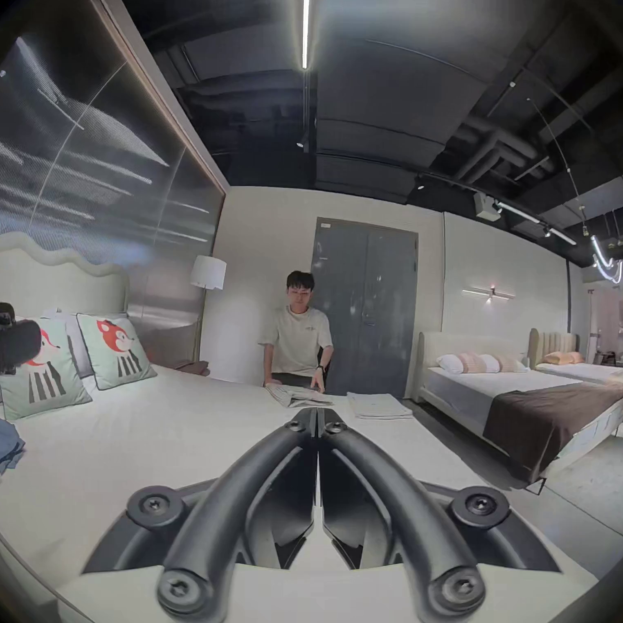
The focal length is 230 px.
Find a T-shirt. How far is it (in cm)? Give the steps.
Pixel: (297, 336)
Opposite edges: (279, 372), (314, 308)
Apparent size = √((314 − 279)² + (372 − 308)²) = 73 px
Actual size ≈ 53.7 cm
Distance from the camera = focal length × actual size / apparent size = 230 × 53.7 / 73 = 169.2 cm
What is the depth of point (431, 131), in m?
1.58
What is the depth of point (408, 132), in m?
1.68
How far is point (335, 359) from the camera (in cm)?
287.3
